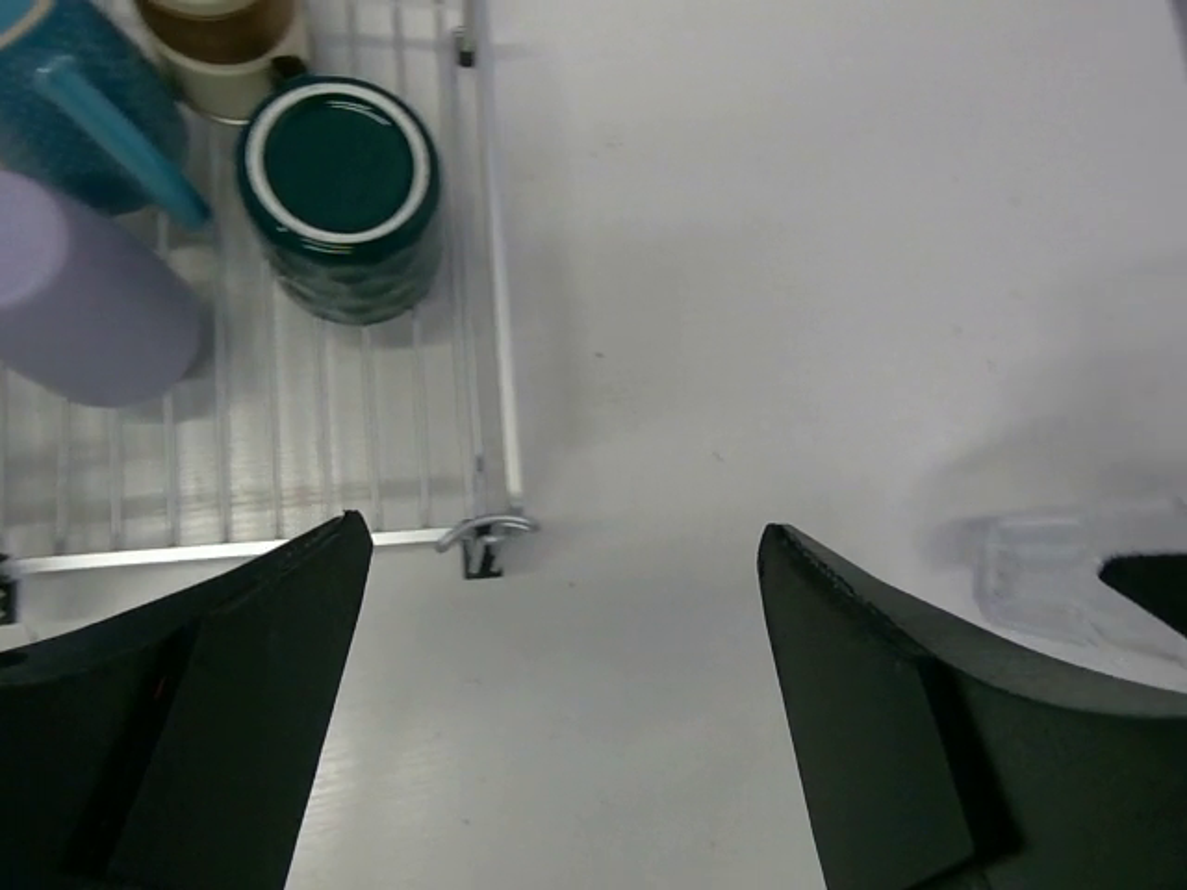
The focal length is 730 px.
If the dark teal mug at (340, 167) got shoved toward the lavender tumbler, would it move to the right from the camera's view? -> no
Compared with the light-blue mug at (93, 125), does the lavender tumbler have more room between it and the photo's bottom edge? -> no
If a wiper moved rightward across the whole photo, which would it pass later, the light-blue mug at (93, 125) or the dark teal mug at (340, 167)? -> the dark teal mug
